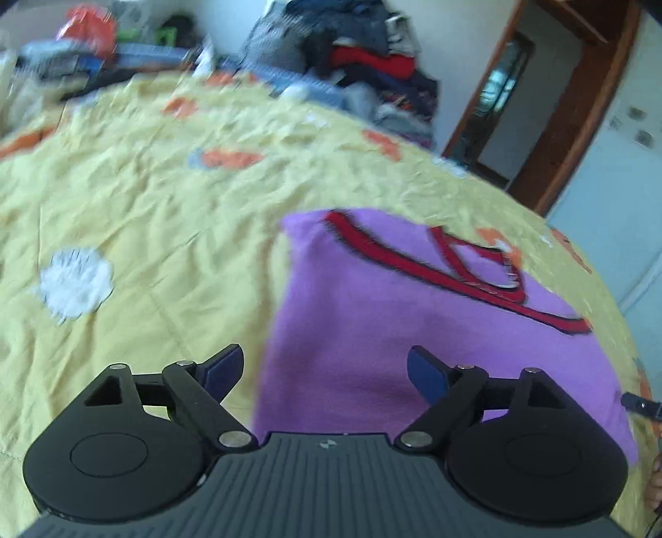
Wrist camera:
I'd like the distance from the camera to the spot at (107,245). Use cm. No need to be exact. 20 cm
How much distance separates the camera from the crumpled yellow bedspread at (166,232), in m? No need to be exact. 0.23 m
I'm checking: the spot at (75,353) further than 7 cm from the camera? yes
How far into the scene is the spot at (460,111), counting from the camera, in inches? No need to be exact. 81 in
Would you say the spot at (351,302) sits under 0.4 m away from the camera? yes
